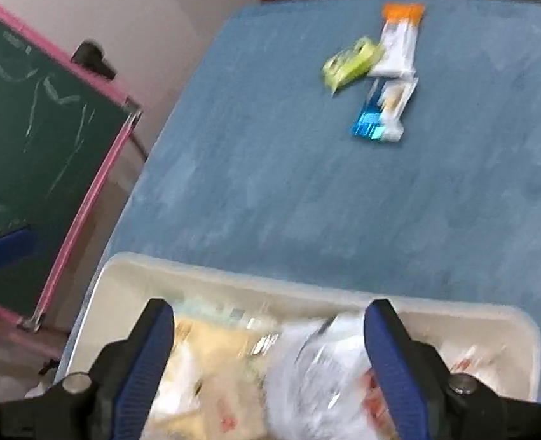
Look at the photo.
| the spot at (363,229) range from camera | 13 inches |
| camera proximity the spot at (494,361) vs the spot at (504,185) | the spot at (494,361) |
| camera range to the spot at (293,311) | 11 inches |
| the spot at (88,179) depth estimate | 28 inches |
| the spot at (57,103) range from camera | 26 inches |
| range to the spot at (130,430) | 3 inches |
